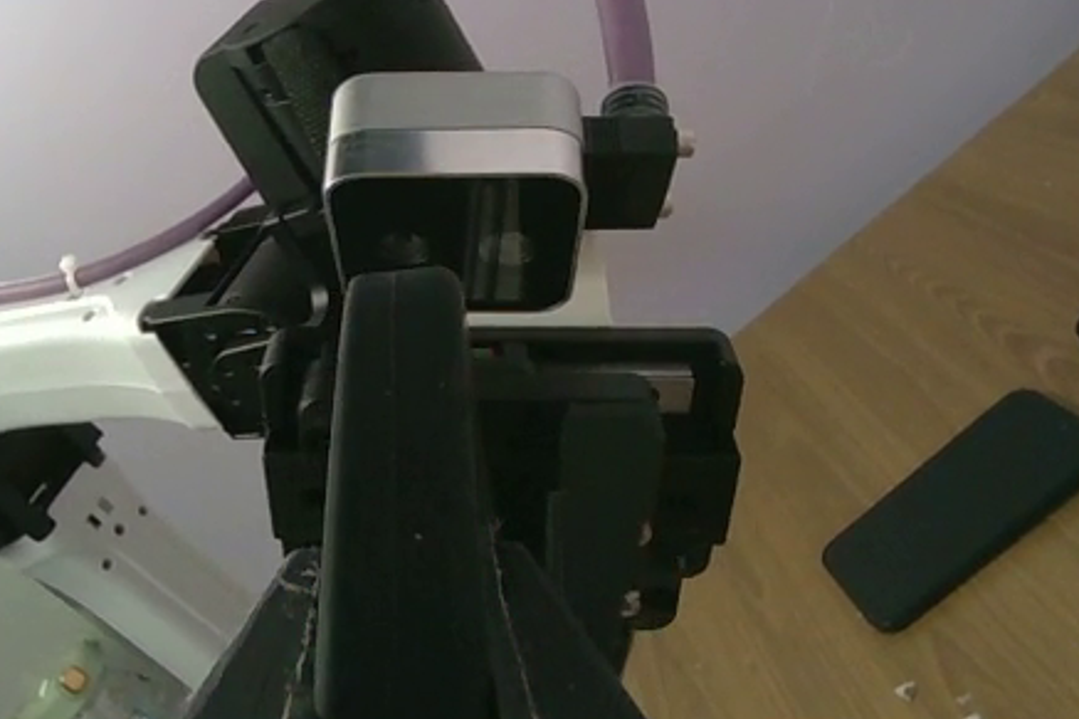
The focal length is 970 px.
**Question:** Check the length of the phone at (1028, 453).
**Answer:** 0.146 m

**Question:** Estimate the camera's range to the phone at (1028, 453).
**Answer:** 0.490 m

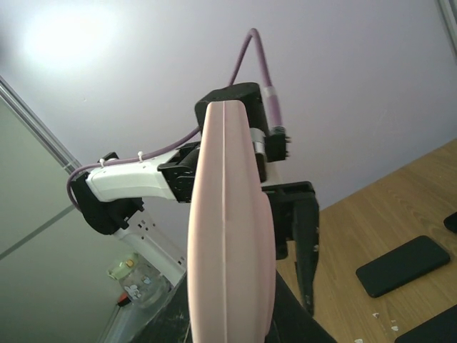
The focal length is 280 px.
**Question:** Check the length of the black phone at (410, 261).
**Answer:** 0.146 m

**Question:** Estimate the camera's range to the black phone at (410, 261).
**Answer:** 0.491 m

